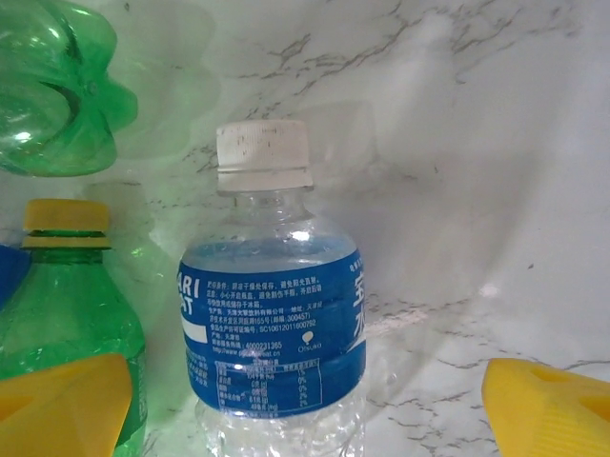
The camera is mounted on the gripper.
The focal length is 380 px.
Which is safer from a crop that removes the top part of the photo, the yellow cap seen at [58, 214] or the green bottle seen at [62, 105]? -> the yellow cap
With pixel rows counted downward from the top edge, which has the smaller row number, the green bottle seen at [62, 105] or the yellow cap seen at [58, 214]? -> the green bottle
